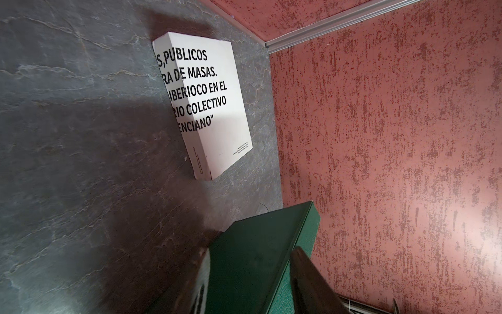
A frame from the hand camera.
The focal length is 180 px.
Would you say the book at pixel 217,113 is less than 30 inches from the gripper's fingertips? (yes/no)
Yes
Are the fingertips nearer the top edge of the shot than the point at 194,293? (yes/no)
Yes
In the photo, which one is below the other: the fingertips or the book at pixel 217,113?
The fingertips
